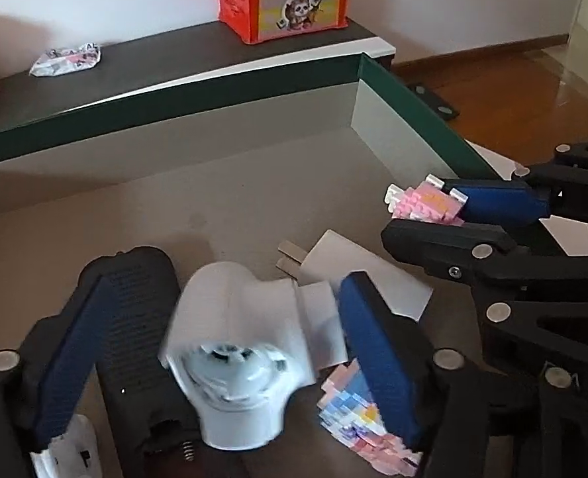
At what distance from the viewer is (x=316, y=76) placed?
22.7cm

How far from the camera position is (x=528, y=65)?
1.959 metres

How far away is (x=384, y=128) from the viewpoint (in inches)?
9.21

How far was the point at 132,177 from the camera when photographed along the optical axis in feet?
0.714

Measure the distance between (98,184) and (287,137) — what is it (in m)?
0.118

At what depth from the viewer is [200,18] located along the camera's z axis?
41.13 inches

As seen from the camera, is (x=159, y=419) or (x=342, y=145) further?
(x=342, y=145)

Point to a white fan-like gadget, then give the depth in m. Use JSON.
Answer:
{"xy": [232, 365], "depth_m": 0.127}

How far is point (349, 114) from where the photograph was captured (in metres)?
0.258

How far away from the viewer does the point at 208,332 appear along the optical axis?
12.0cm

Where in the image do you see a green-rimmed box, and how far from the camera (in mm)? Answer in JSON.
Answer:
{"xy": [126, 126], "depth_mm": 194}

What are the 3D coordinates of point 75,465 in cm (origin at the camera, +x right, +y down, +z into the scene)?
(-6.4, 7.7, 10.2)

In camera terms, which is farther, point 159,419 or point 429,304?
point 429,304

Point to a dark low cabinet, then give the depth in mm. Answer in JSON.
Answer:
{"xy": [165, 60], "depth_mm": 893}

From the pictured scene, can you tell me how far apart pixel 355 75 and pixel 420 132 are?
6.1 centimetres

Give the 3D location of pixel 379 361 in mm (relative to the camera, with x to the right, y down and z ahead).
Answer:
(20, 29, 92)

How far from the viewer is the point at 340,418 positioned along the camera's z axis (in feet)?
0.434

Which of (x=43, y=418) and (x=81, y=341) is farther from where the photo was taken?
(x=81, y=341)

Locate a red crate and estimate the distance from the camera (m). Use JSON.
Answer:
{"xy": [285, 7], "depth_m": 0.931}

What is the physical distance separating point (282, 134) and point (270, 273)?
0.308 feet

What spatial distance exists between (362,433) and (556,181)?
0.118 meters

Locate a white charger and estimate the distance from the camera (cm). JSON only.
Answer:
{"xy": [354, 257], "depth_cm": 15.5}
